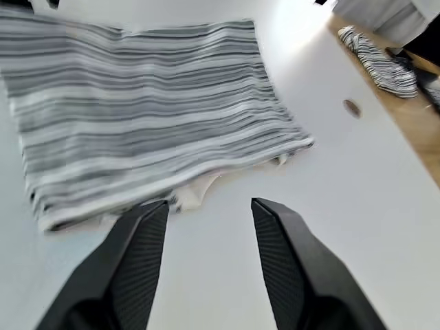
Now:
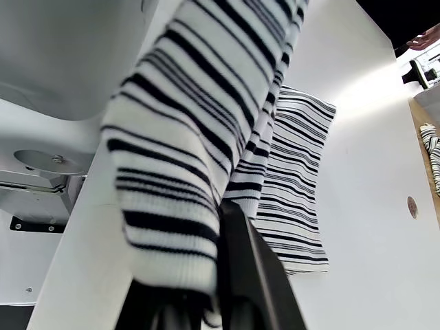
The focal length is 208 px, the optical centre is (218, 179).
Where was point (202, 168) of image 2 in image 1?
moved
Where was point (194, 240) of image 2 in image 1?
moved
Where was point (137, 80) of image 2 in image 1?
moved
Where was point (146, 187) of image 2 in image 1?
moved
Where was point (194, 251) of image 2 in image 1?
moved
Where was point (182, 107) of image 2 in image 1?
moved
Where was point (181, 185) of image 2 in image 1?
moved
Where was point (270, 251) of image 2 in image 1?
on the gripper
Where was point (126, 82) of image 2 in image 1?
moved
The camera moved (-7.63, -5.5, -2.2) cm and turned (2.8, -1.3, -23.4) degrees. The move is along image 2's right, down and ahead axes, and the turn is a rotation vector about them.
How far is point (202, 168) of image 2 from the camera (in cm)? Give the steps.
Same point in image 1: it moved, so can't triangulate
Depth by eye ≈ 6.8 cm
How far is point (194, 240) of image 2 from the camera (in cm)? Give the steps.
Same point in image 1: it moved, so can't triangulate
Depth by eye ≈ 5.8 cm
